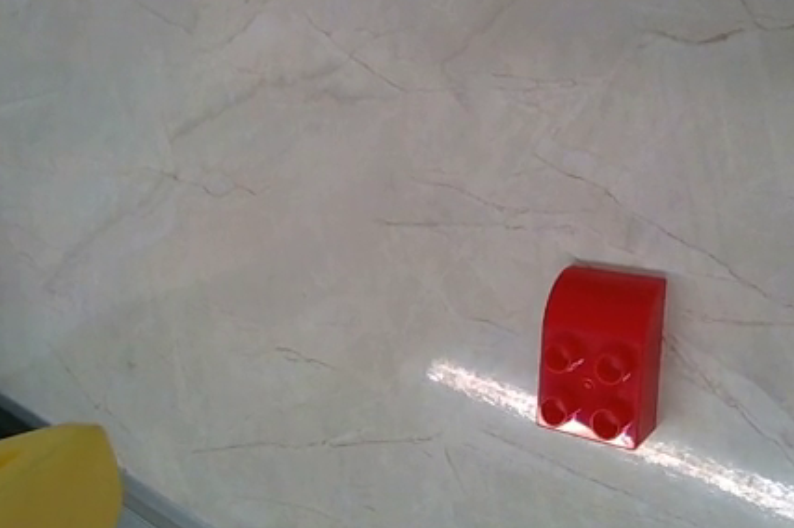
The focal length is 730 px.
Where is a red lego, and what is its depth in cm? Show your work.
Position in the image: (605, 315)
Edge pixels: (595, 439), (606, 270)
Apparent size = sqrt((606 - 595)**2 + (439 - 270)**2) = 169 px
True size ~ 5.0 cm
Distance = focal length * true size / apparent size = 730 * 5.0 / 169 = 21.6 cm
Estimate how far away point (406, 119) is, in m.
0.27
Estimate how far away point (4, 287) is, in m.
0.42
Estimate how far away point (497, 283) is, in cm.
25.1
